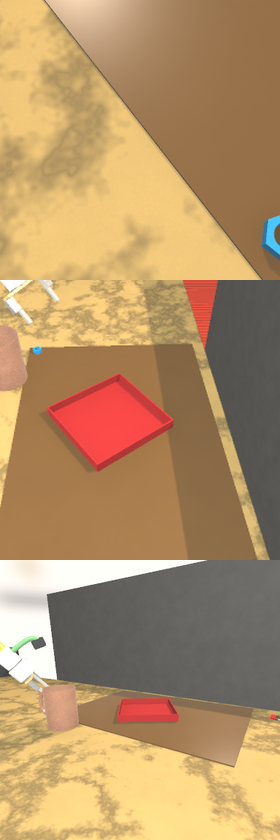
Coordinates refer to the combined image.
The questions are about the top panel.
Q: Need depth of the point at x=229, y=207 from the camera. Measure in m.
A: Roughly 0.194 m.
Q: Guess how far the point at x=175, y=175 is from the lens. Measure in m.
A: Roughly 0.202 m.
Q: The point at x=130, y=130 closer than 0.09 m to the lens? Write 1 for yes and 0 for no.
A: 0
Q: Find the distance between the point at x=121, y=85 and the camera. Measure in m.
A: Roughly 0.214 m.
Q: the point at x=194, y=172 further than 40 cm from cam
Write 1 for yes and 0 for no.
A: 0
